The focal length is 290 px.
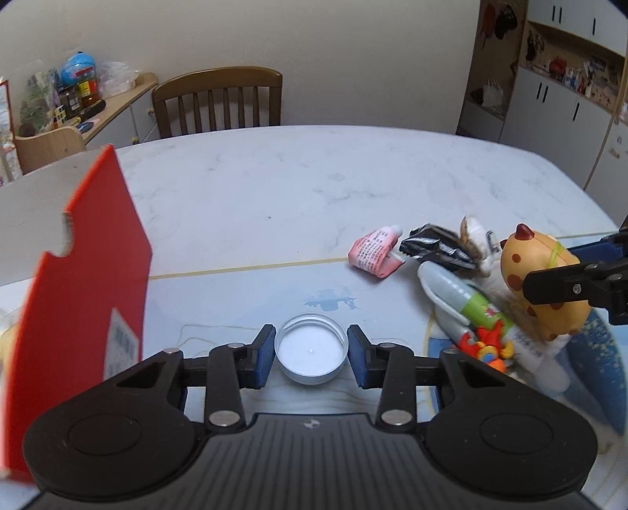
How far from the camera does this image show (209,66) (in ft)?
2.707

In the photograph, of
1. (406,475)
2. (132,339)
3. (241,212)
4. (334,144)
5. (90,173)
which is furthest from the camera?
(334,144)

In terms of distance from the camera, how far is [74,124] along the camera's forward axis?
0.482m

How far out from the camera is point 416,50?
0.890 metres

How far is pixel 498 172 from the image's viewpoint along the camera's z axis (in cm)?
38.9

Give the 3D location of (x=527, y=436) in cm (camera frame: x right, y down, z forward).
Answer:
(4.8, 3.9, 4.3)

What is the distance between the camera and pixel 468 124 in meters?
2.422

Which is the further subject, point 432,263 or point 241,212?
point 241,212

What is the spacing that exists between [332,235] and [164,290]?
0.494ft

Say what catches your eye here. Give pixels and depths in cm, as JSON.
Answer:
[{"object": "green-labelled bottle", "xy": [475, 310], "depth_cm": 16.8}, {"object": "white jar lid", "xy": [311, 354], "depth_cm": 15.0}, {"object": "table", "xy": [275, 188], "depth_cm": 31.3}]

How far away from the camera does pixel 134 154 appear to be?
0.388 meters

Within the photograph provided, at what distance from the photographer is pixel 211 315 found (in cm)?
19.9

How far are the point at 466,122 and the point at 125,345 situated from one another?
126.11 inches

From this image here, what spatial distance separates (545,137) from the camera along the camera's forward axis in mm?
1524

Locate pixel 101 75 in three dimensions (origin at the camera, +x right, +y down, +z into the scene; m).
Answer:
(-0.694, -0.616, 0.639)

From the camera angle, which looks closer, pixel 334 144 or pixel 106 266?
pixel 106 266

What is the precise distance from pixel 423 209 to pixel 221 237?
0.683 ft

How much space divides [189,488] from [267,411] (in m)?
0.125
